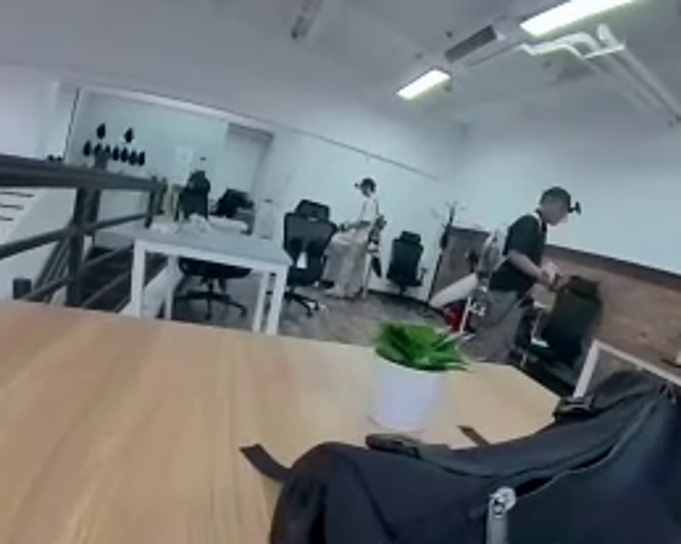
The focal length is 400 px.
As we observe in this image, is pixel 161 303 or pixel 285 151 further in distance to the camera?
pixel 285 151

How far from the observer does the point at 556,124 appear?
416.6 cm

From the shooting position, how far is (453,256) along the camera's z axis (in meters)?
5.419

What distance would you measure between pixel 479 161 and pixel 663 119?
2.890 metres

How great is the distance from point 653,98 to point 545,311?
7.282 feet

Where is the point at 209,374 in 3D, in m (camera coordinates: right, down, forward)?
(-0.196, 0.143, 0.577)

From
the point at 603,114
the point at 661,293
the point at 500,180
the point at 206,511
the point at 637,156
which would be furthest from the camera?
the point at 500,180

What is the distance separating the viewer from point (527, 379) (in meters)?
0.877

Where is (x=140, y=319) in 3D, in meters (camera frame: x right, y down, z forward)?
(-0.386, 0.079, 0.761)

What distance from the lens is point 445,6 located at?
3.728 meters

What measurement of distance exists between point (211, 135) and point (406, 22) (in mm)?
3200

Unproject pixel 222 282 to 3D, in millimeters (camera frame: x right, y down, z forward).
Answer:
(-1069, 78, 3690)

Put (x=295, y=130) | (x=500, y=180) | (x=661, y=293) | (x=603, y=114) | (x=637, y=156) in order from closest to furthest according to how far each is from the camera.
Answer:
(x=661, y=293) → (x=637, y=156) → (x=603, y=114) → (x=500, y=180) → (x=295, y=130)

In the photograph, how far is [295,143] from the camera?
19.473 feet

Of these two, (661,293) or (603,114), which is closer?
(661,293)

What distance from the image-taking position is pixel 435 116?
604.7 cm

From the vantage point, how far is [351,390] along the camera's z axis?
24.38 inches

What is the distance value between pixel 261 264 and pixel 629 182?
3265mm

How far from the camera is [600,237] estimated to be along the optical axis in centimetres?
325.7

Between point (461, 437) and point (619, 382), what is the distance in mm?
244

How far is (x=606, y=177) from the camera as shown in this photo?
3331 mm

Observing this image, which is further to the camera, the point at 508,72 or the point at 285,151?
the point at 285,151

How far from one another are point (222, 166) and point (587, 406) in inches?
252.68
